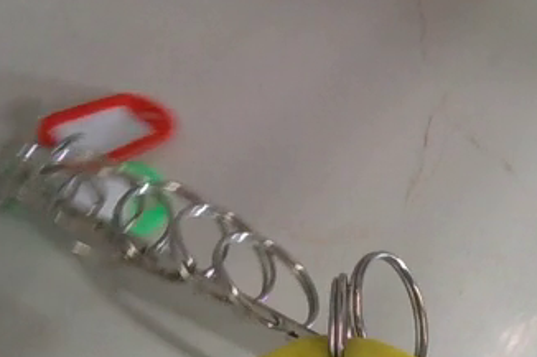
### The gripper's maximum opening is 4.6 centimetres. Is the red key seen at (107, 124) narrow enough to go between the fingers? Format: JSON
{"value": true}

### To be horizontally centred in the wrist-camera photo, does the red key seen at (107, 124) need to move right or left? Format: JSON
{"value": "right"}

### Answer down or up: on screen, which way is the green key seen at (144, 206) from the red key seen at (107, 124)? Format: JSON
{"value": "down"}

